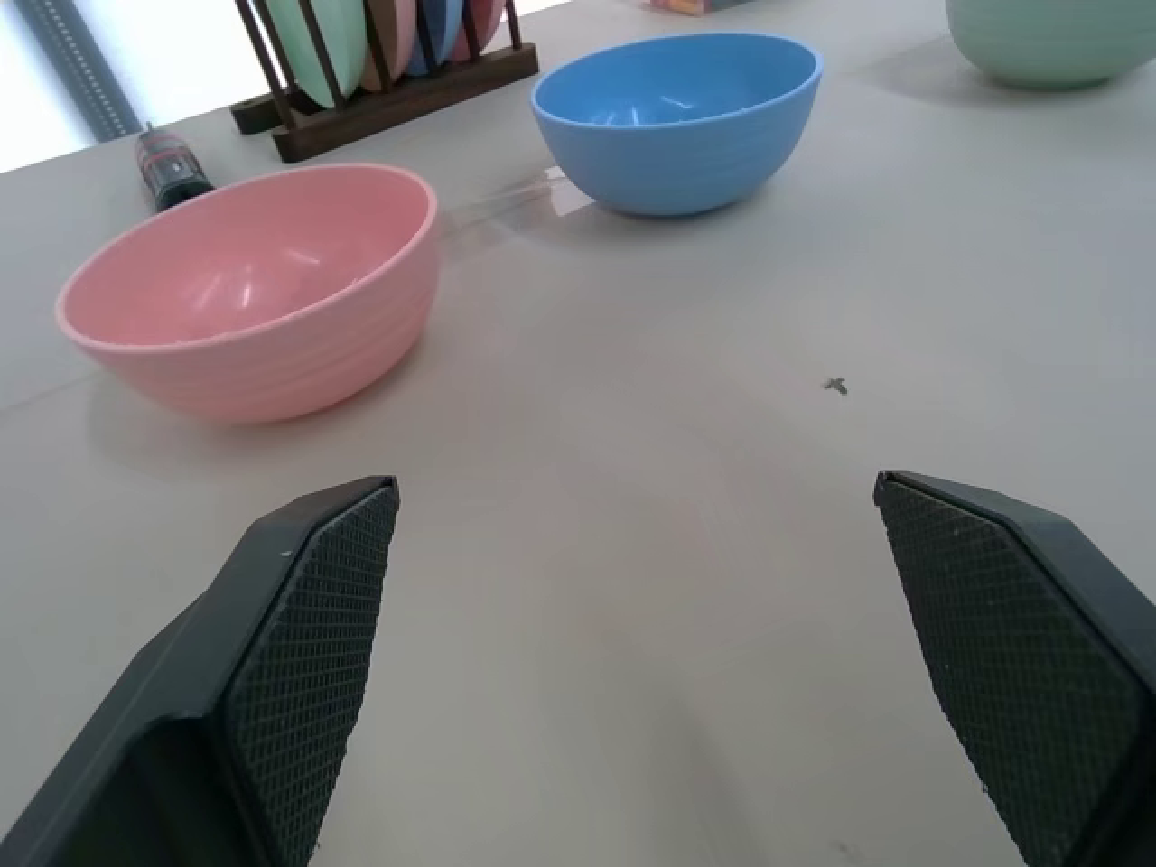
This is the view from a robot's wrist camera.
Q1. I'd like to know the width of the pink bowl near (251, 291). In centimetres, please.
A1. 12.3 cm

